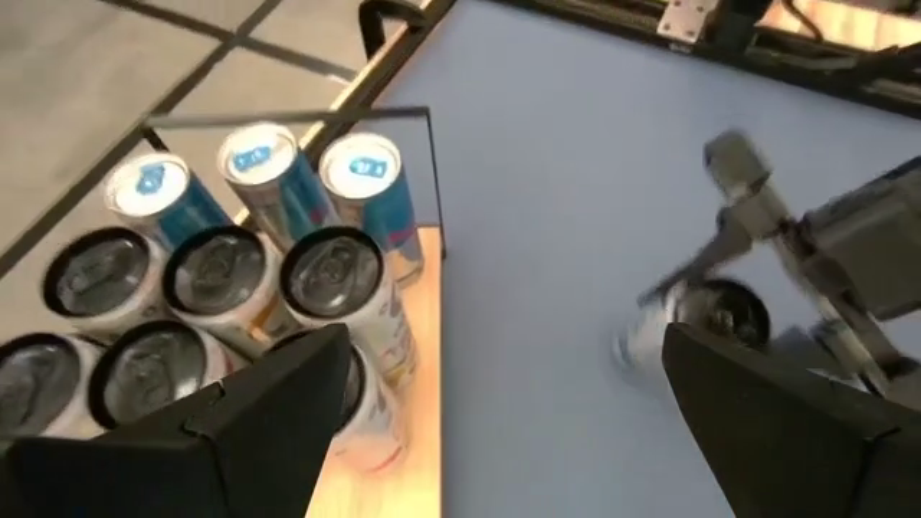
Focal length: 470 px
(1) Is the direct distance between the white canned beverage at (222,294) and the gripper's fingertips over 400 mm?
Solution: No
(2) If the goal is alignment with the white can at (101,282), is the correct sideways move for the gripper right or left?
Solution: Left
